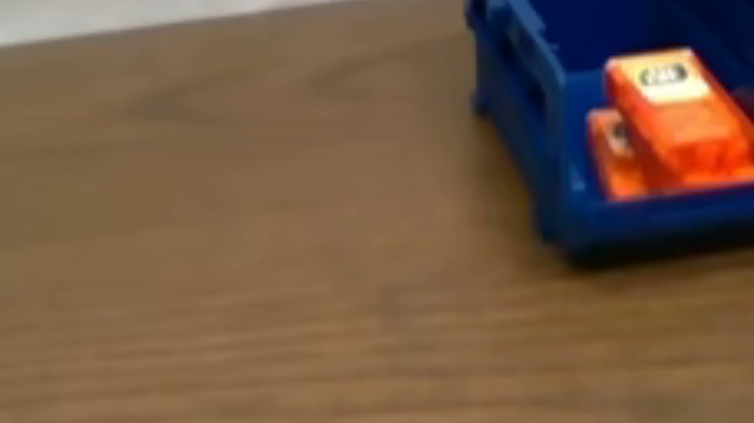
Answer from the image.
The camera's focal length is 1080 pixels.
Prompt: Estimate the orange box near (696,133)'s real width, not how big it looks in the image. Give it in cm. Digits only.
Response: 4.1

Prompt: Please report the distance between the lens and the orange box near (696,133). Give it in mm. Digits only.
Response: 383

